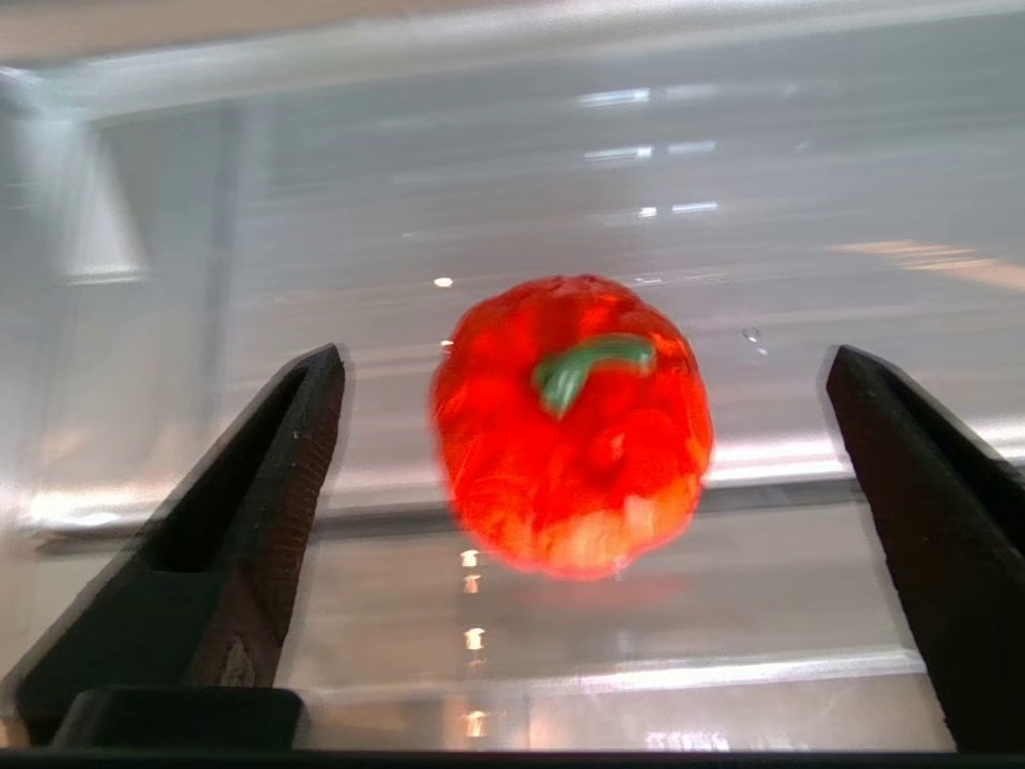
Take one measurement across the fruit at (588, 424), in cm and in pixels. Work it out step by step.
True span: about 7.1 cm
Endpoints: (439, 453), (708, 402)
Span in pixels = sqrt((708 - 439)^2 + (453 - 402)^2) = 274 px
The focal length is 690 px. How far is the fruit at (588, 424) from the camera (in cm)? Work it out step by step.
Depth = focal length * true span / span in pixels = 690 * 7.1 / 274 = 17.9 cm
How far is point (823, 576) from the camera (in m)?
0.262
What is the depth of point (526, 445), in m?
0.167
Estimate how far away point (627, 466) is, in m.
0.163
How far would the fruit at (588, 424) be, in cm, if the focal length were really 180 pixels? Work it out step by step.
Depth = focal length * true span / span in pixels = 180 * 7.1 / 274 = 4.7 cm
